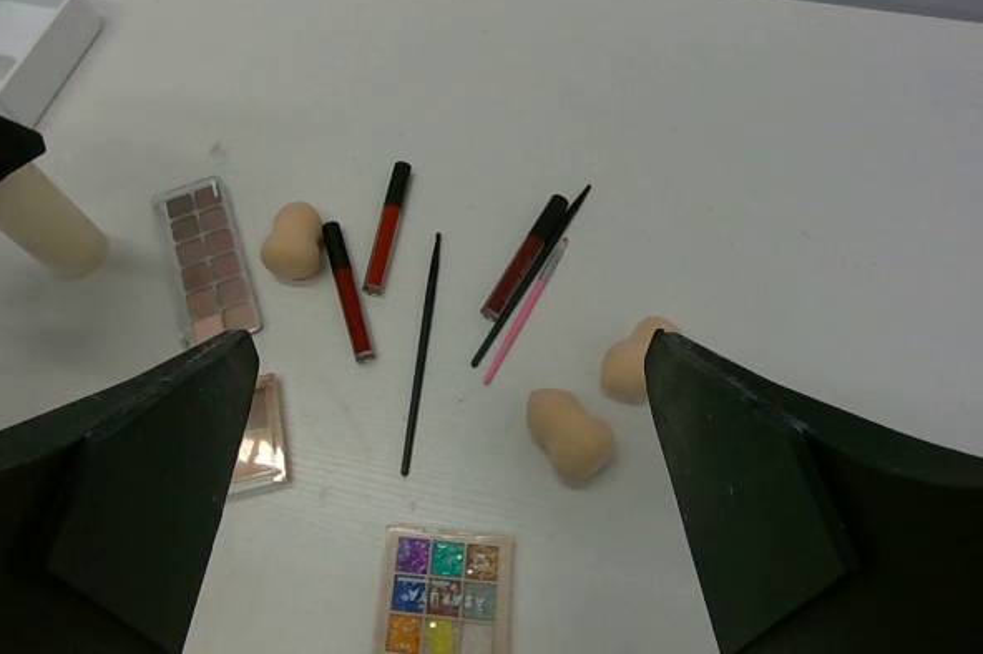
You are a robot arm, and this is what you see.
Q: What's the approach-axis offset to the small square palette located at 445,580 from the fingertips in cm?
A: ~1.5 cm.
